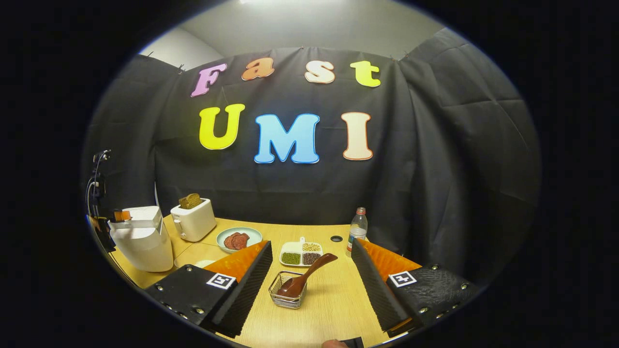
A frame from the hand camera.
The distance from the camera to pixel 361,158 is 31.5 in.
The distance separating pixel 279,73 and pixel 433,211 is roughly 47.6 in.
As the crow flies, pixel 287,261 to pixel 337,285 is 7.9 in.
